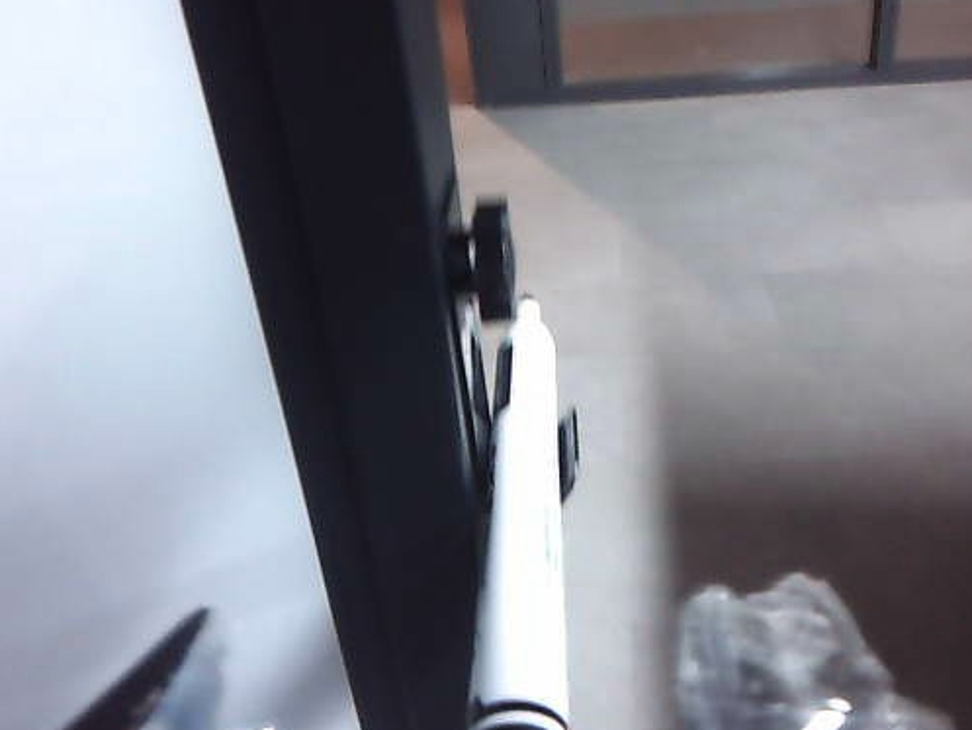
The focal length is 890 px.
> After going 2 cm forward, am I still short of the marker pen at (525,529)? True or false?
True.
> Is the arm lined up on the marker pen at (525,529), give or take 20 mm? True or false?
False.
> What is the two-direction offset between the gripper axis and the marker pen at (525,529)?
0.6 cm right; 3.5 cm down.
